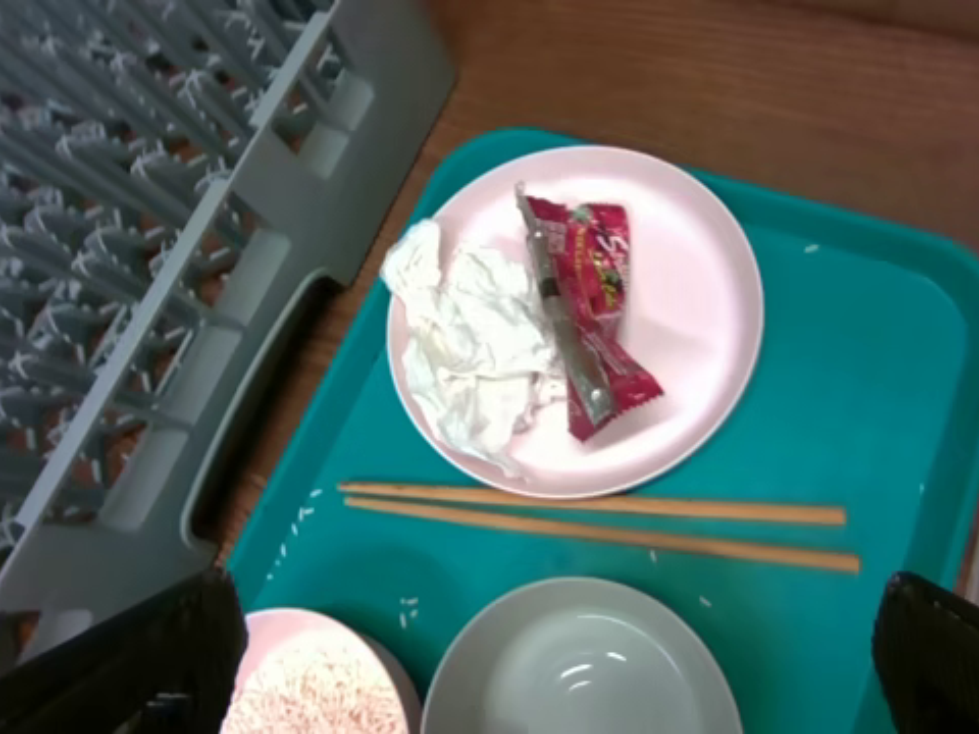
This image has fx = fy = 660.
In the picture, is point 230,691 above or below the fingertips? below
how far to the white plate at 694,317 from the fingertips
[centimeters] around 24.0 centimeters
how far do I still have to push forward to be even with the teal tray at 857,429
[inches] around 7.5 inches
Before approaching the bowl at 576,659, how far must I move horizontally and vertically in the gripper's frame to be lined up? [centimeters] right by 0.8 centimeters, then down by 16.5 centimeters
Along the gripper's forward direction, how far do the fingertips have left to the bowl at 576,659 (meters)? around 0.136 meters
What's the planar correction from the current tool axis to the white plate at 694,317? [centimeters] right by 6.5 centimeters, then down by 4.0 centimeters
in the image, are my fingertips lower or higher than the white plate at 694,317 lower
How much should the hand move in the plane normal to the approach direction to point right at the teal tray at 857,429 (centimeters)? right by 13.6 centimeters, then down by 8.1 centimeters
